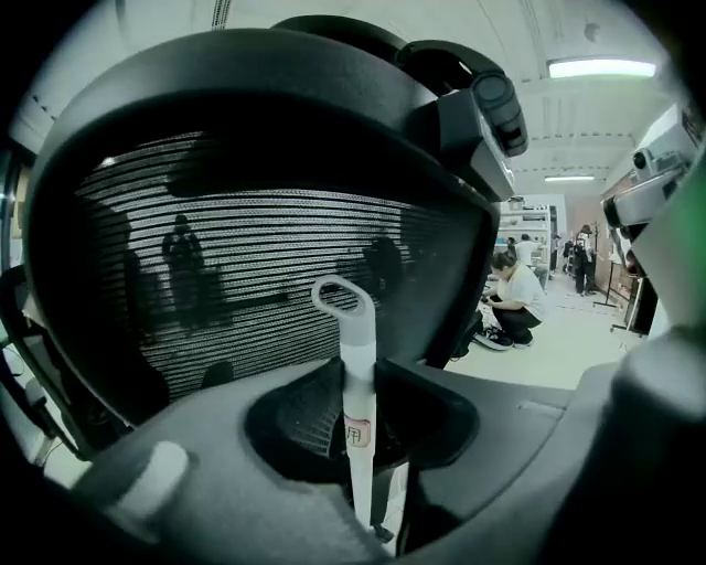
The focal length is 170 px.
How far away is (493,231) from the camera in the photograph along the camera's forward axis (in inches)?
9.98

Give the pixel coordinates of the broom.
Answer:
(357, 363)

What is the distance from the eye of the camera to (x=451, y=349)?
312mm

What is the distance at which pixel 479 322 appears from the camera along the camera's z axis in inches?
46.64

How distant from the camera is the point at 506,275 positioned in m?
1.156

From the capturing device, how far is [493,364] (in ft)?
3.385
